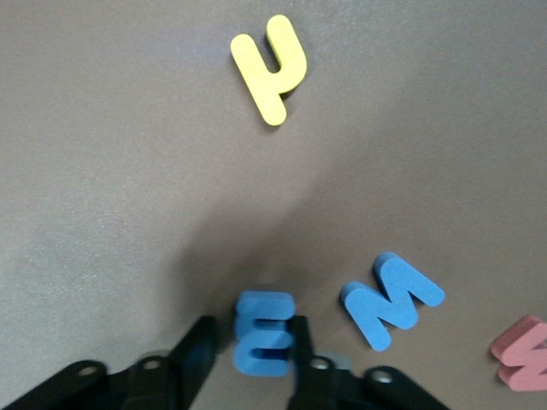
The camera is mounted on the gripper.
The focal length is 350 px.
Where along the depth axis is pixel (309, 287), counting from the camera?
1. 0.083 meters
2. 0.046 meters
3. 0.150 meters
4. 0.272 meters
3.
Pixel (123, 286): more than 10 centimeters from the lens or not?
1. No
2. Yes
2.
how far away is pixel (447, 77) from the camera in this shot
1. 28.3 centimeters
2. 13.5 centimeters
2.
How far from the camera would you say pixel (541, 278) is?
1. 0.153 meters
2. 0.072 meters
1.
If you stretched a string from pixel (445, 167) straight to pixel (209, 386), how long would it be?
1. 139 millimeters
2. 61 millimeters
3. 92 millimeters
1.
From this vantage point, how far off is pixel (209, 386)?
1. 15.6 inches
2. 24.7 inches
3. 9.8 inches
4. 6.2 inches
4.
